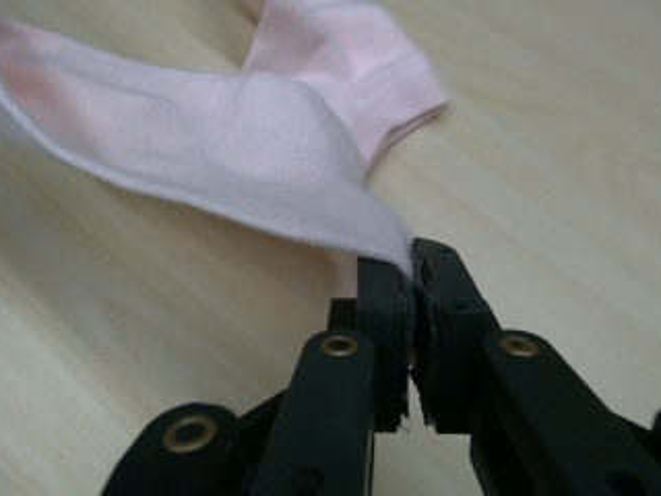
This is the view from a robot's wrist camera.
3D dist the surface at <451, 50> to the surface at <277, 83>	5.2 in
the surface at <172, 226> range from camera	7.0 in
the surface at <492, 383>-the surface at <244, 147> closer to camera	the surface at <492, 383>
